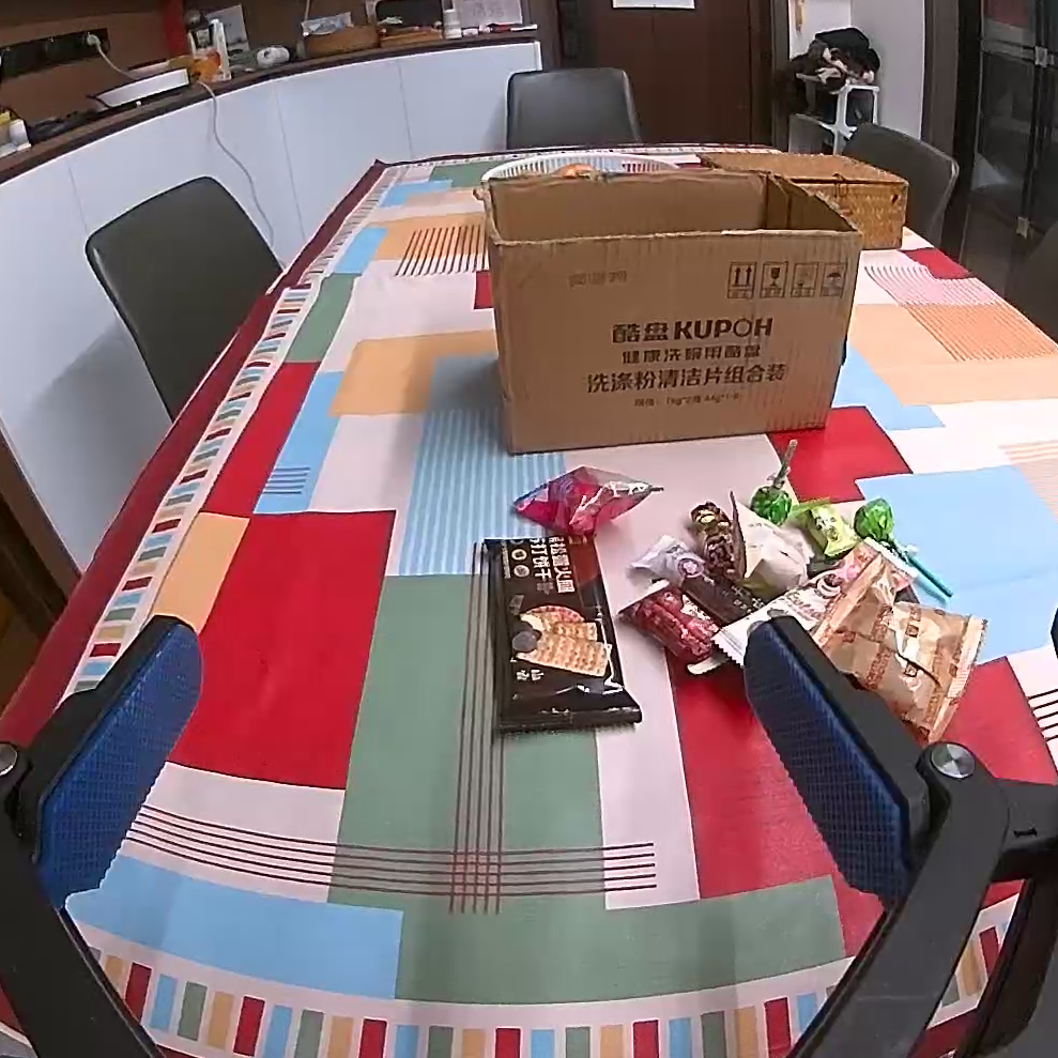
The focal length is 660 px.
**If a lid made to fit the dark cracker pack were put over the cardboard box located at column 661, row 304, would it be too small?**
Yes.

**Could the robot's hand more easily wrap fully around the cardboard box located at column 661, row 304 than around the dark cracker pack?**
No.

